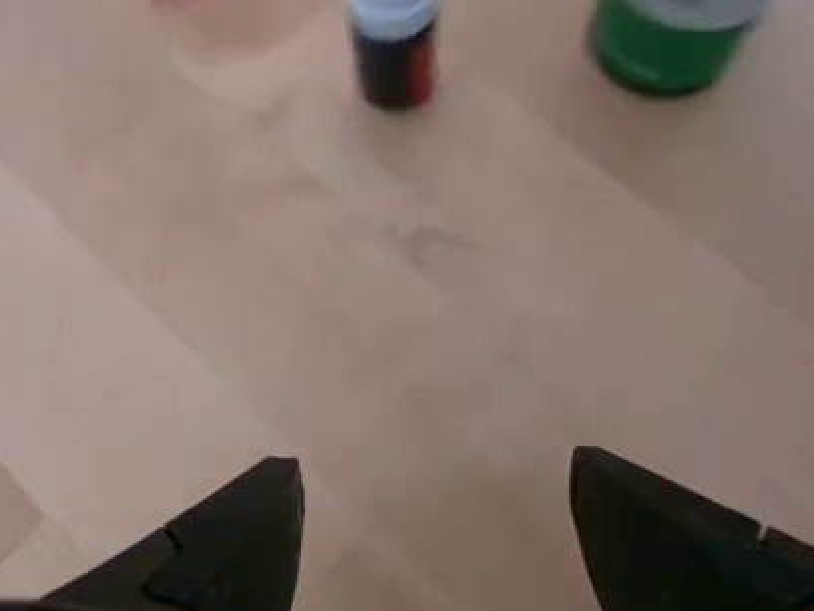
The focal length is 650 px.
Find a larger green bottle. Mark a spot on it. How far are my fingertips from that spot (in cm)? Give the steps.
Where the fingertips would meet: at (442, 473), depth ≈ 10.9 cm
Larger green bottle: at (663, 40), depth ≈ 13.5 cm
Forward = object depth - fingertip depth = 13.5 - 10.9 = 2.6 cm
Right of the fingertips ≈ 4.9 cm
Down from the fingertips ≈ -8.6 cm
Total distance = sqrt(forward^2 + right^2 + down^2) = sqrt(2.6^2 + 4.9^2 + (-8.6)^2) = 10.2 cm
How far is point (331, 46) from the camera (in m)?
0.159
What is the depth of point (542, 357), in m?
0.135
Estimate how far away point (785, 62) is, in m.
0.148
